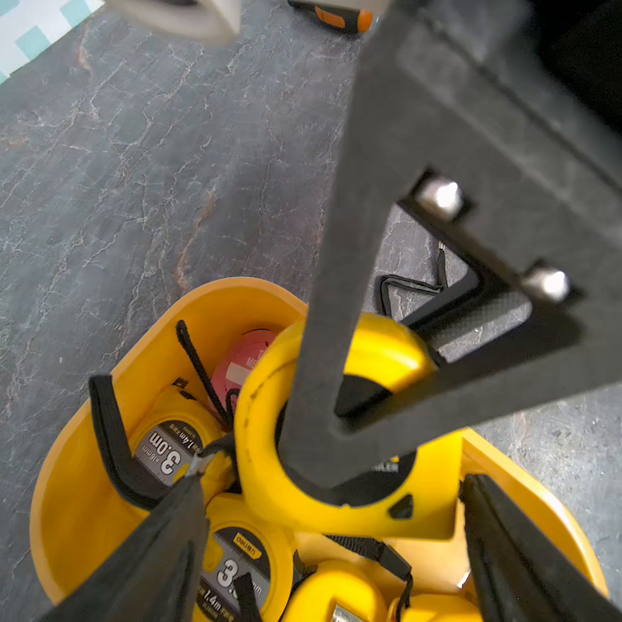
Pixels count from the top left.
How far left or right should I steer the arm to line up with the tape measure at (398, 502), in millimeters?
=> To be in line with the tape measure at (398, 502), the fingertips should slide 17mm to the right.
